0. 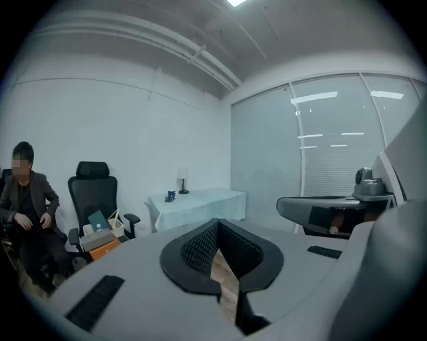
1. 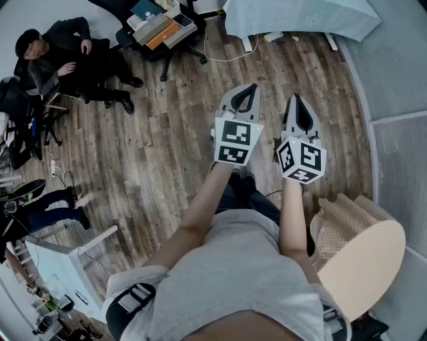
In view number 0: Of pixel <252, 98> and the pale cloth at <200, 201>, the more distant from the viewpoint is pixel <252, 98>.
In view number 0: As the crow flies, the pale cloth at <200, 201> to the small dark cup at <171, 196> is 31 cm.
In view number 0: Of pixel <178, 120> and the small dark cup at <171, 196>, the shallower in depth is the small dark cup at <171, 196>.
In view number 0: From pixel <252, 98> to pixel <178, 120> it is 127 cm.
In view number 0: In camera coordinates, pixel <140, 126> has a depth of 101 cm.
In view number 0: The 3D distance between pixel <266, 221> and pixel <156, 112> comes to 214 cm.
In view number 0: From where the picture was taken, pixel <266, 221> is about 128 cm away.
